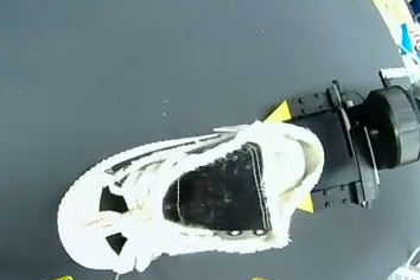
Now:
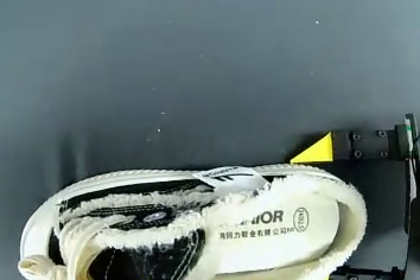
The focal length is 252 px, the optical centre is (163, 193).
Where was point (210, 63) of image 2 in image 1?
[195, 61]
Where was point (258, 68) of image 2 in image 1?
[228, 62]
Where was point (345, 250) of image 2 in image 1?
[315, 172]
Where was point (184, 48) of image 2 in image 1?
[174, 51]
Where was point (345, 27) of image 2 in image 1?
[283, 29]
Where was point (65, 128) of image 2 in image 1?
[80, 119]
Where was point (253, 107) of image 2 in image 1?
[230, 89]
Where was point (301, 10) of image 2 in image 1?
[251, 19]
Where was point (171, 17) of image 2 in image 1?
[159, 28]
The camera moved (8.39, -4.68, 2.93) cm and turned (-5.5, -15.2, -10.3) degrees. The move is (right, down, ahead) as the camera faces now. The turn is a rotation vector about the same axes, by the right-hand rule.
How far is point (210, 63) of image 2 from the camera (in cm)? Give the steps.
Same point in image 1: (195, 61)
Lens distortion: too large to triangulate
Depth ≈ 17.8 cm
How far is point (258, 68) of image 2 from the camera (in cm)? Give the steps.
Same point in image 1: (228, 62)
Lens distortion: too large to triangulate
Depth ≈ 17.1 cm
